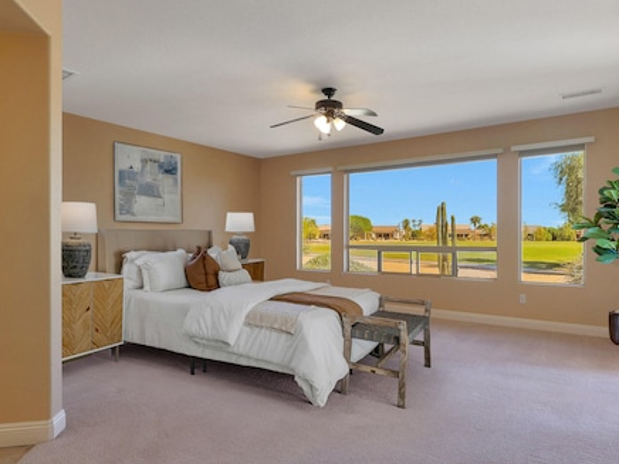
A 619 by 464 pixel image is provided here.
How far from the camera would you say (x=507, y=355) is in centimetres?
386

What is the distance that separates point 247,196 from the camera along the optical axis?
7161mm

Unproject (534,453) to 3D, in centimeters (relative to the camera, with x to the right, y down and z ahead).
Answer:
(121, 119, 212)

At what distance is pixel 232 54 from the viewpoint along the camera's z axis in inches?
128

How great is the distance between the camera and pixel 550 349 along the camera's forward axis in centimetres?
403

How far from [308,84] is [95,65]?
5.99 ft

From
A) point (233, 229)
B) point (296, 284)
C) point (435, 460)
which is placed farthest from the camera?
point (233, 229)

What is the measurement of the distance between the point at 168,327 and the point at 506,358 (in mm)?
3144

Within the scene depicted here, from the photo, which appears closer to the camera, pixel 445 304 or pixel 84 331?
pixel 84 331

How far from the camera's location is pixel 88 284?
3.58 metres

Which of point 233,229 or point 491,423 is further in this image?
point 233,229

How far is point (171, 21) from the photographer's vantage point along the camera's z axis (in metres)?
2.81

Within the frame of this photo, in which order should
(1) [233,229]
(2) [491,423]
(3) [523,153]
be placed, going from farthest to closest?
(1) [233,229]
(3) [523,153]
(2) [491,423]

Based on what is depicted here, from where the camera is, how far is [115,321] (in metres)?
3.80

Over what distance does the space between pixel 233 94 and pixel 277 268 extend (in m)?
3.72

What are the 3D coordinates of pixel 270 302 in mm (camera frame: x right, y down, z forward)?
(-308, 569, 3249)

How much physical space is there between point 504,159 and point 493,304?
6.20 feet

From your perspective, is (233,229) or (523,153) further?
(233,229)

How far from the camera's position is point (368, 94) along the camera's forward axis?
4.11m

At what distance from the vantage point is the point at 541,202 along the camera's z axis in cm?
499

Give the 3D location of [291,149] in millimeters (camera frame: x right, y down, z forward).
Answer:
(-283, -1342, 6708)

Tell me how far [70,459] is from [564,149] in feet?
18.1

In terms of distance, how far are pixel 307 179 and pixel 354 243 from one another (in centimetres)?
141
